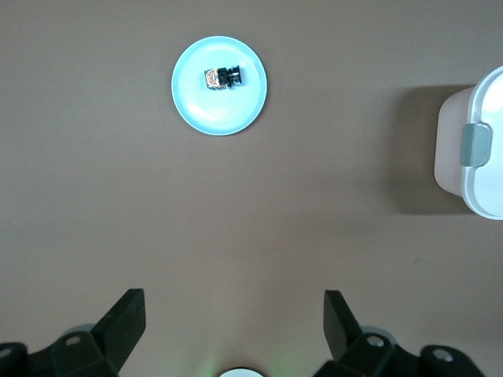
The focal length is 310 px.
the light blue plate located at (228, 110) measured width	18.6 centimetres.
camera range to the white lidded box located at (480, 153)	45.6 centimetres.
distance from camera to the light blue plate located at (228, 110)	60.5 centimetres.
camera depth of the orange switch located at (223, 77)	57.7 centimetres.
